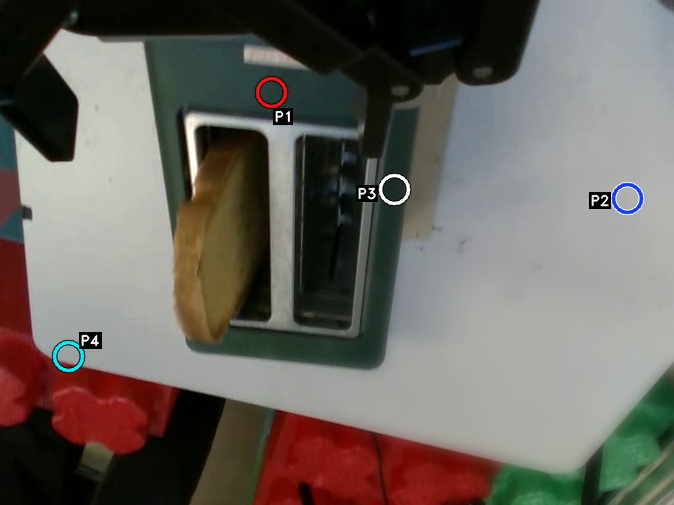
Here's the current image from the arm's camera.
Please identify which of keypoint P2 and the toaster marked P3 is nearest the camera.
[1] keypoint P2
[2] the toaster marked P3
2
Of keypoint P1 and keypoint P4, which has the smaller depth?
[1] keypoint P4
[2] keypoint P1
2
